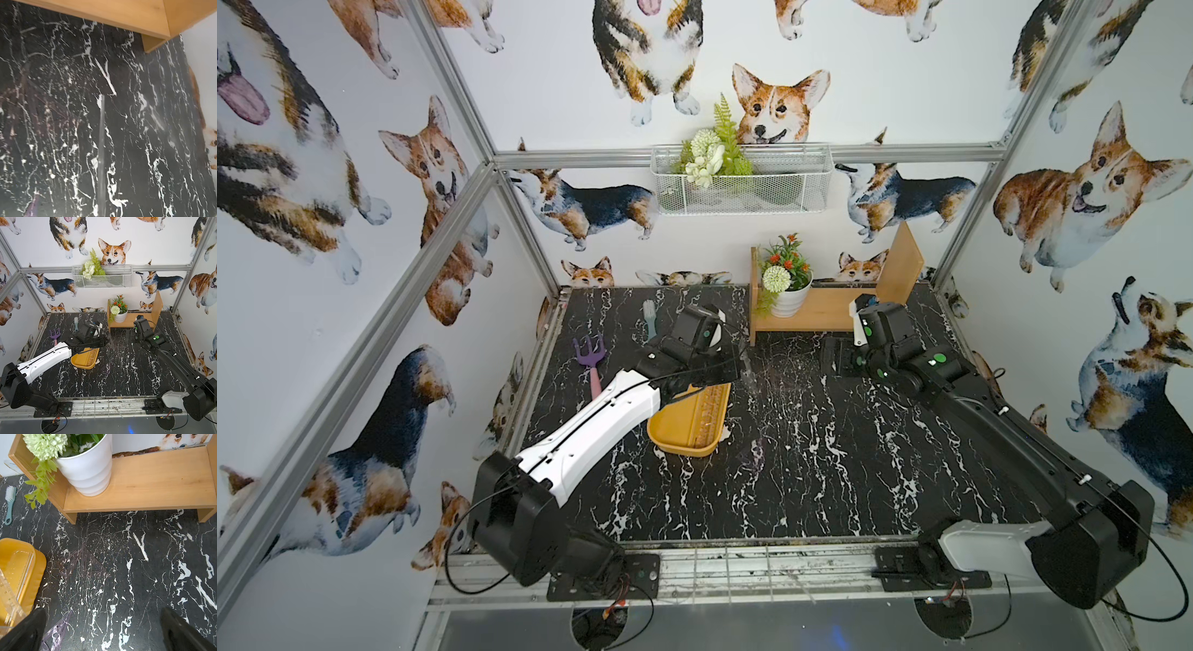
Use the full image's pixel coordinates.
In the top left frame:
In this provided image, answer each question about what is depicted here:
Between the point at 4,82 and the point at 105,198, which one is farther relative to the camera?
the point at 105,198

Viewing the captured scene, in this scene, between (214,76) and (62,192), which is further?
(214,76)

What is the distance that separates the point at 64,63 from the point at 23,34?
0.239ft

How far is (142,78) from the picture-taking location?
450 millimetres

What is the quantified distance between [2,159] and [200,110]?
59.6 cm

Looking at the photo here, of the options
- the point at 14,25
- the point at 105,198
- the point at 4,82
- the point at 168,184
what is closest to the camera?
the point at 4,82

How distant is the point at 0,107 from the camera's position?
0.243 metres

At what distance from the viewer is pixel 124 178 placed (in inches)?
13.76

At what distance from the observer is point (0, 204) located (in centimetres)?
21.6

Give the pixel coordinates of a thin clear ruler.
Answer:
(102, 149)

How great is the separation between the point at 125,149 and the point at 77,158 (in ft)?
0.368

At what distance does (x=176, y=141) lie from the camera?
1.589 feet

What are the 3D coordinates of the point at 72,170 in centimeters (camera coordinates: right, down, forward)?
(-6.0, 9.6, 28.7)

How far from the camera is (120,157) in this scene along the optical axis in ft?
1.168

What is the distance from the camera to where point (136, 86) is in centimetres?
42.8

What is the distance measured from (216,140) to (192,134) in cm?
11.9

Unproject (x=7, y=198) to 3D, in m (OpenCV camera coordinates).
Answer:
(-0.134, 0.111, 0.223)

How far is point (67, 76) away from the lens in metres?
0.320
